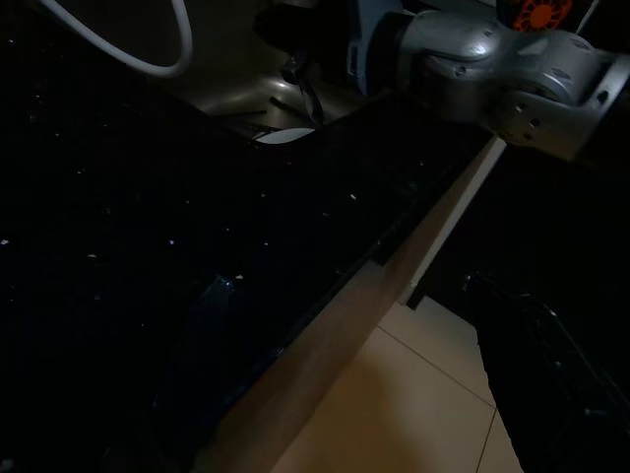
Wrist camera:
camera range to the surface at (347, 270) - 16.6 centimetres
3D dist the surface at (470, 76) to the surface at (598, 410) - 22.8 centimetres
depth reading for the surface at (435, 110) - 27.6 centimetres
